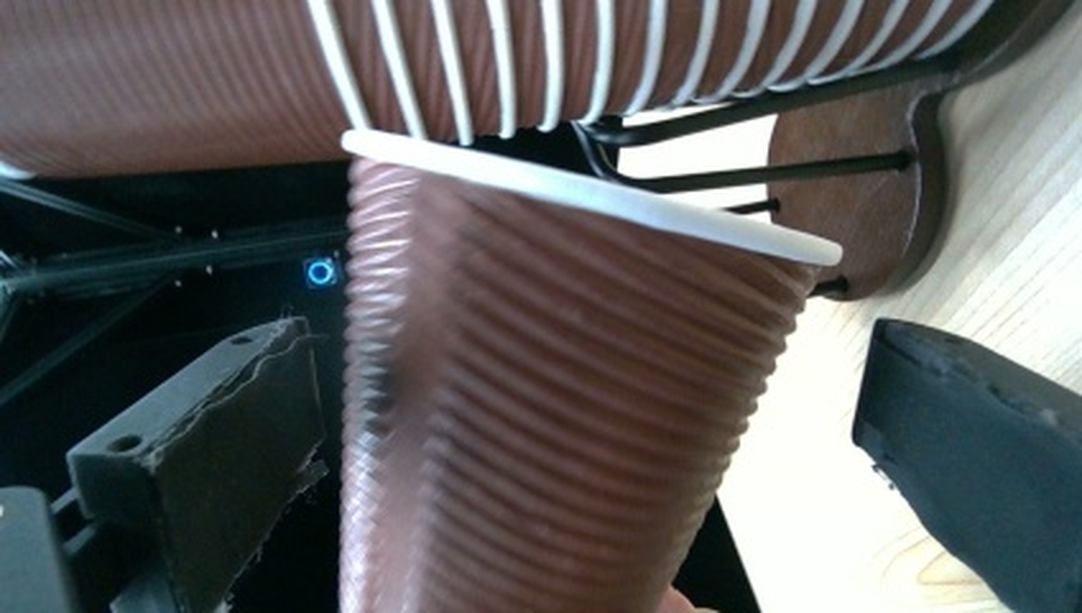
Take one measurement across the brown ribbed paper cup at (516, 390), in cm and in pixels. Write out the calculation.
Real span ≈ 5.7 cm
Endpoints: (348, 386), (756, 397)
Span in pixels = sqrt((756 - 348)^2 + (397 - 386)^2) = 408 px
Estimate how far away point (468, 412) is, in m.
0.068
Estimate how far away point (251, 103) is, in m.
0.145
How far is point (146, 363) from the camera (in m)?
1.751
